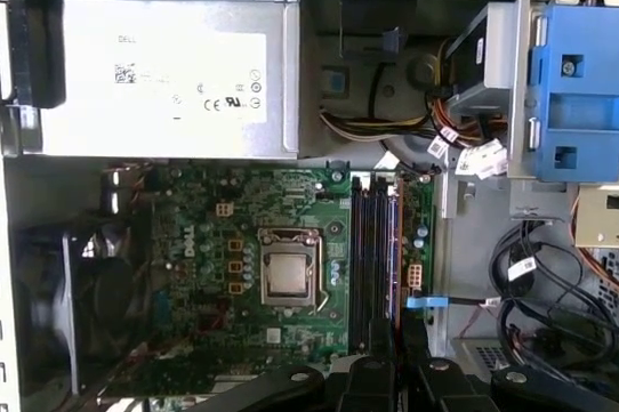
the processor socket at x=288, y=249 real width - 0.05 m.
